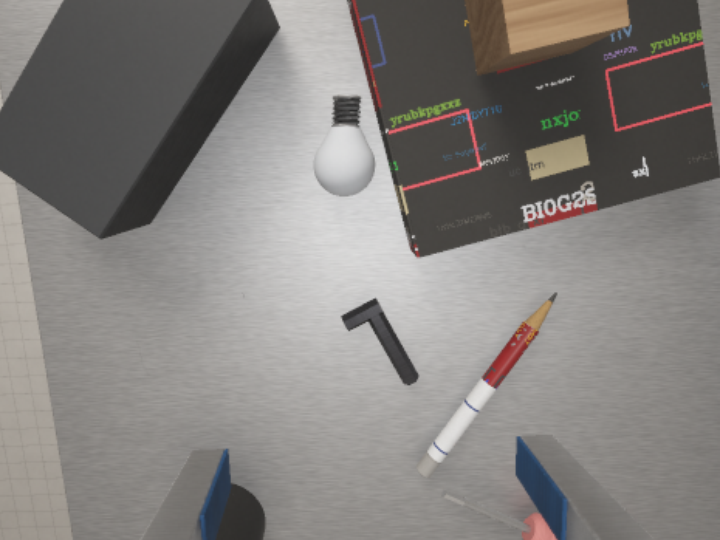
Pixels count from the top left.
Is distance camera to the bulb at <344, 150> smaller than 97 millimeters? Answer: No
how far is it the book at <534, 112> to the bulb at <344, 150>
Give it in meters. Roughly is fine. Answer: 0.07 meters
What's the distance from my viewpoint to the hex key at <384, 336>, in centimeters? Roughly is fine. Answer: Its depth is about 21 centimeters.
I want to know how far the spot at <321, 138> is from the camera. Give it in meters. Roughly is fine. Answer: I'd estimate 0.20 meters.
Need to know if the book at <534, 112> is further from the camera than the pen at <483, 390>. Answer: No
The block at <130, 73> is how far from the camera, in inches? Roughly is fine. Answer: It's 6 inches away.
